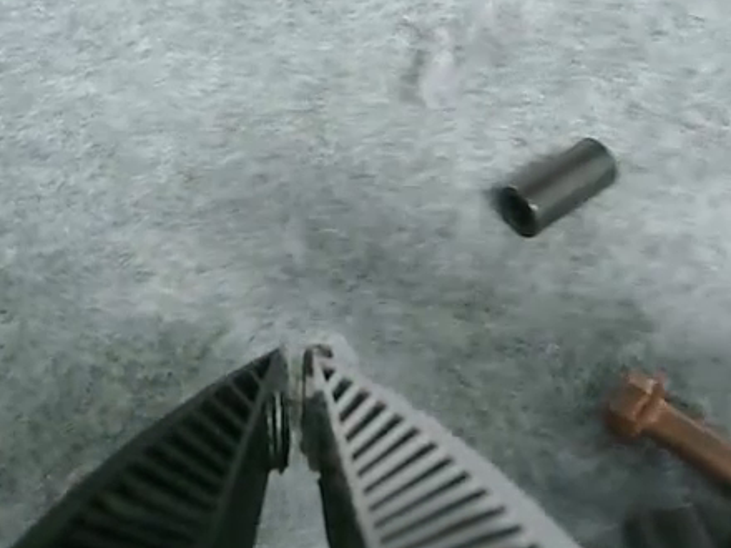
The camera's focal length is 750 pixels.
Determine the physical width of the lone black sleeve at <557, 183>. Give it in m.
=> 0.019 m or so.
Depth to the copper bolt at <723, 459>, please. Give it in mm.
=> The copper bolt at <723, 459> sits about 179 mm away.
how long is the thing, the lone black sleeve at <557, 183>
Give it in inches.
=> It comes to about 1.5 in.
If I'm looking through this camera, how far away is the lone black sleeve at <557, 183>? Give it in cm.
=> 22.7 cm.
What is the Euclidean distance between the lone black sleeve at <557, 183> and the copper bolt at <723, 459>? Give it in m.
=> Around 0.089 m, point to point.
